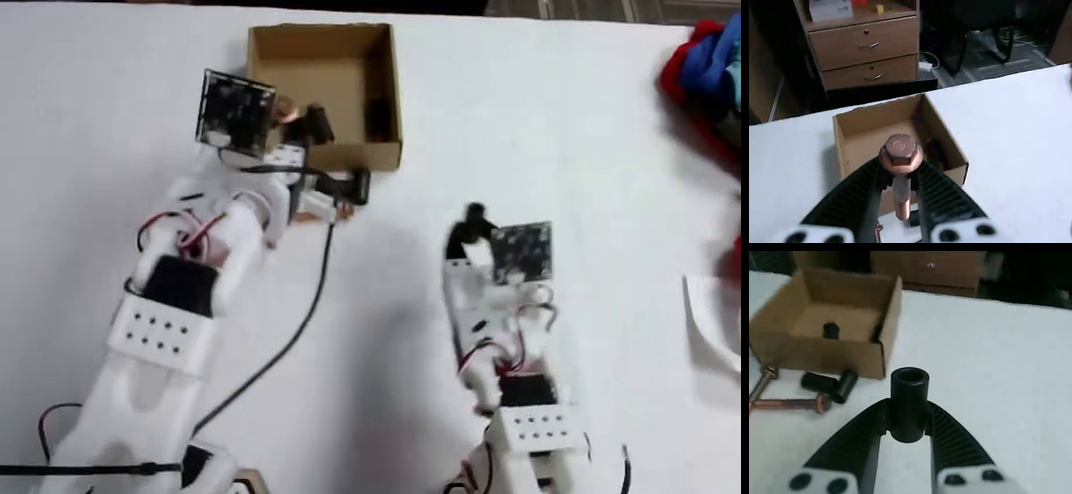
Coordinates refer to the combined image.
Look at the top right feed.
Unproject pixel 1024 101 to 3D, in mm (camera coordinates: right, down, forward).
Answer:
(214, -36, 431)

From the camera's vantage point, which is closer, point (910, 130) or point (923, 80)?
point (910, 130)

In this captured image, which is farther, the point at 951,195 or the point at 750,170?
the point at 750,170

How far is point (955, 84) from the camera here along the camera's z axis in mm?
1644

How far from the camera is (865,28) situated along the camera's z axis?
40.48 inches

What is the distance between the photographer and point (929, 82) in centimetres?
108.1

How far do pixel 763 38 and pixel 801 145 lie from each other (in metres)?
1.167

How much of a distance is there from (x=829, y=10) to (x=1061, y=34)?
5.527 feet

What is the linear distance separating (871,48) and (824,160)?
0.858 meters

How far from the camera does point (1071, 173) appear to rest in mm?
321

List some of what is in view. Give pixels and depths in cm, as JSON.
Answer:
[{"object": "cardboard box", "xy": [874, 118], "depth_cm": 37.8}]

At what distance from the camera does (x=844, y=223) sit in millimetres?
80

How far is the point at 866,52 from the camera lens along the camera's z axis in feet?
3.646

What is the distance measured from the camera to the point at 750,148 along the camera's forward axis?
0.375m

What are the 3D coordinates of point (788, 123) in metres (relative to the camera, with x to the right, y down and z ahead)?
(-0.222, 0.004, 0.414)

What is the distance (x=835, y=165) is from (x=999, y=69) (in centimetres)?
169.2

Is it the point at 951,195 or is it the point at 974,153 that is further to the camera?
the point at 974,153

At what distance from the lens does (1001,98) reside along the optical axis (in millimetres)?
440
